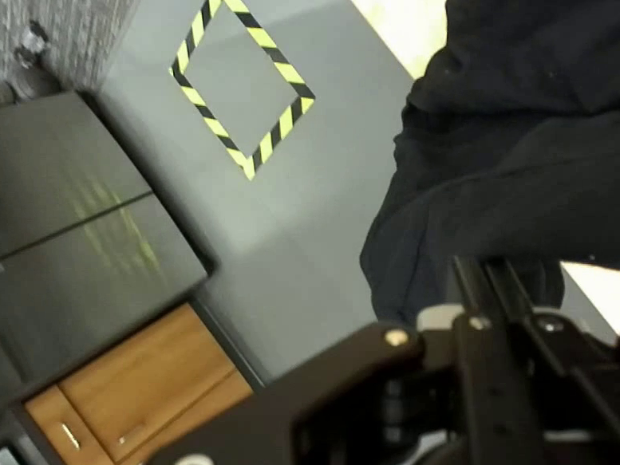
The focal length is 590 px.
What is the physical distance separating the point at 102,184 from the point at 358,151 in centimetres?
104.8

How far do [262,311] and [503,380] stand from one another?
2172 millimetres

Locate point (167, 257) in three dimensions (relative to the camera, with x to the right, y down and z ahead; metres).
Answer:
(-0.517, 0.091, 2.227)

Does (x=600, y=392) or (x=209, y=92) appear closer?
(x=600, y=392)

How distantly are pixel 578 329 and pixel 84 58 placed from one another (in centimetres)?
243.2

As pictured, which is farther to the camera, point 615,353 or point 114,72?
point 114,72

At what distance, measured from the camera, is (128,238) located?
218.8cm

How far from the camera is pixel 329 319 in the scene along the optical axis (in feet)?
6.628

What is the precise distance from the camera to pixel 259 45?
173.6 cm

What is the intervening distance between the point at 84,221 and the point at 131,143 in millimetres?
367

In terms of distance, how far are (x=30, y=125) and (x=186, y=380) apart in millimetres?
1056

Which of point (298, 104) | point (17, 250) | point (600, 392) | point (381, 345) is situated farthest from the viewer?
point (17, 250)

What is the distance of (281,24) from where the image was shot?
5.459 feet

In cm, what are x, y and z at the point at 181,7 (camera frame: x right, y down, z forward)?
(-39.1, -69.6, 187.4)

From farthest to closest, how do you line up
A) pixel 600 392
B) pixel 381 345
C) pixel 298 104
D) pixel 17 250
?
pixel 17 250 > pixel 298 104 > pixel 381 345 > pixel 600 392

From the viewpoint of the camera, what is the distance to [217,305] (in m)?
2.405

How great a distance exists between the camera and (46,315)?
1.951 metres

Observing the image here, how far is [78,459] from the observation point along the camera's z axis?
1888 millimetres

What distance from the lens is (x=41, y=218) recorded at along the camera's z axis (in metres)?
2.071

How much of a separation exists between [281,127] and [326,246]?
40.3 cm

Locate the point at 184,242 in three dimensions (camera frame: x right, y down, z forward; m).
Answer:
(-0.467, 0.039, 2.287)

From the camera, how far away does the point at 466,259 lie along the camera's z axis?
0.161m

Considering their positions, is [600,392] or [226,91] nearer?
[600,392]
